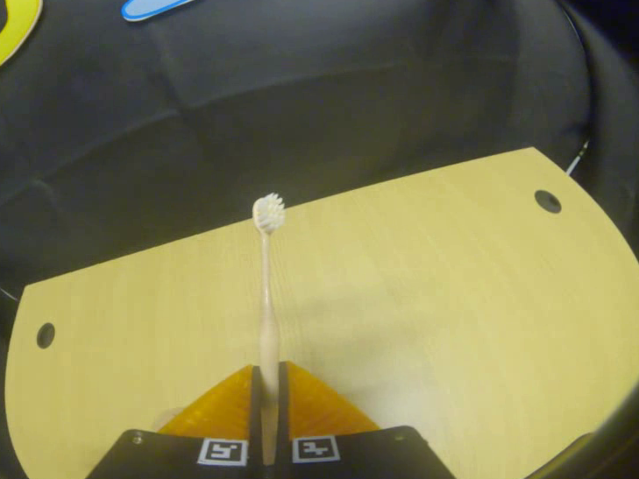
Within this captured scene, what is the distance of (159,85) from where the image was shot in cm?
26.0

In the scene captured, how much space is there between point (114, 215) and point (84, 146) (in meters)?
0.153

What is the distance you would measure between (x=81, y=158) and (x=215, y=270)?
0.287m

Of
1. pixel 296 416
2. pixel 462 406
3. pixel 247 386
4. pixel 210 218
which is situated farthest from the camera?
pixel 210 218

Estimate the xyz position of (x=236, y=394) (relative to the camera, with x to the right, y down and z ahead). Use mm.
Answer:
(-35, 81, 106)

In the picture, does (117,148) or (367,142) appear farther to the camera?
(367,142)

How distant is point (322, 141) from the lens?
387mm

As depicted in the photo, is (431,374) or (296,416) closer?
(296,416)

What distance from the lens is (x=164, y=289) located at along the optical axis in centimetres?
33.9

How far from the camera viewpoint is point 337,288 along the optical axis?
32.4cm

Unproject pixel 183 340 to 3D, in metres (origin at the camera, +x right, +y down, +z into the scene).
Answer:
(-0.156, 0.138, 0.285)

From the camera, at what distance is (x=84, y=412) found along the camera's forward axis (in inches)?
7.78

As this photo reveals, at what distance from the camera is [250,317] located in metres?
0.306

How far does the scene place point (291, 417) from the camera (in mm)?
90

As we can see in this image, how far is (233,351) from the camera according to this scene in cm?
27.6

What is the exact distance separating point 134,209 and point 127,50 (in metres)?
0.292

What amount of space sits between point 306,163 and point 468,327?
333mm

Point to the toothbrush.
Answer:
[267,285]
